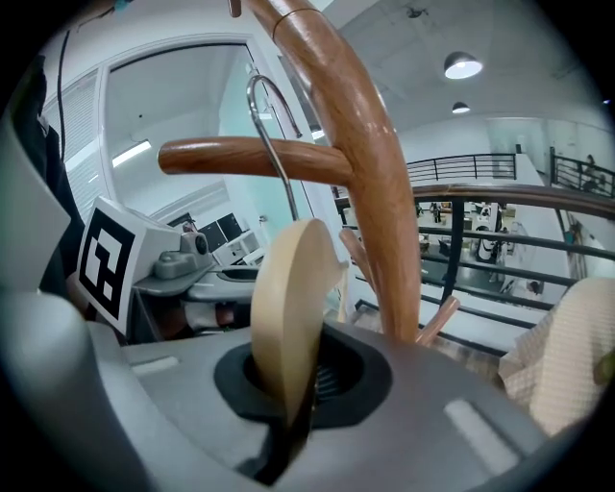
Operator: What distance is the point at (191, 298) from the camera at? Round it.
Robot: 0.1 meters
Operator: Which is nearest the camera out of the point at (283, 214) and the point at (408, 139)?
Robot: the point at (283, 214)
Operator: What is the direct line distance between the point at (433, 252) and the point at (228, 236)? Round it.
Robot: 7.1 meters
Operator: depth from camera for the point at (340, 248)
Round it.
Robot: 1.1 meters
Operator: How far back from the lens is the point at (228, 236)? Round it.
Robot: 2.6 meters
Operator: how far away is the point at (440, 233) from the camera in this shot
Round it.
Robot: 0.6 meters
Operator: The point at (433, 252) is how far from the camera? Round it.
Robot: 4.8 meters
